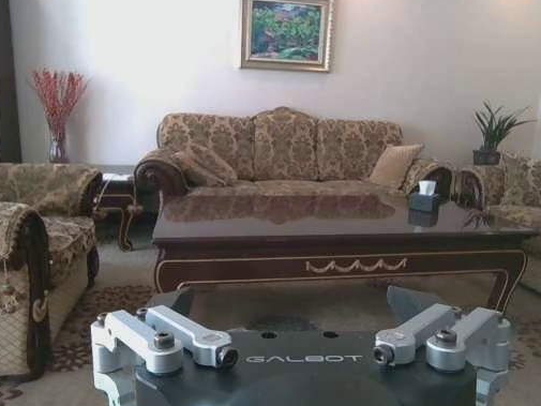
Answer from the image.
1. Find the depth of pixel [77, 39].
The depth is 336.0 cm.
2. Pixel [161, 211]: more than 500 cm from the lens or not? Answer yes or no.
No.
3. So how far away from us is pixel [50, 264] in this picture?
Approximately 163.4 cm.
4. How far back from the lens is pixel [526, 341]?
Depth: 194.9 cm.
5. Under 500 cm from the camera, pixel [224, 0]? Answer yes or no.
Yes.
